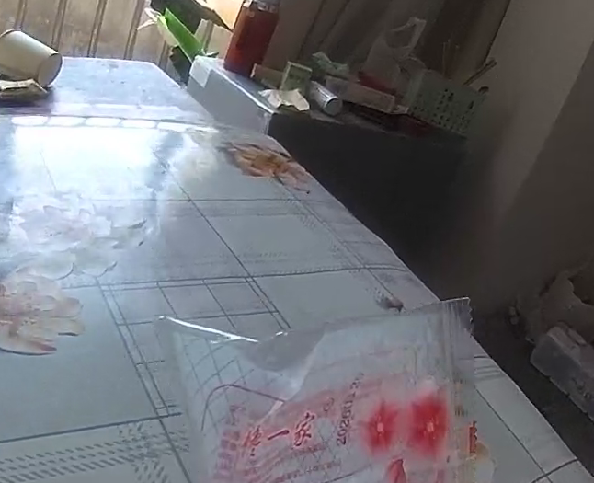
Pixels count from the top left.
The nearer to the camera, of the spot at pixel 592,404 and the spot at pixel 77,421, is the spot at pixel 77,421.
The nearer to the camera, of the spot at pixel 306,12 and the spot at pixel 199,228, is the spot at pixel 199,228.
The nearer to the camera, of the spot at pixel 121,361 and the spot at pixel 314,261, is the spot at pixel 121,361.
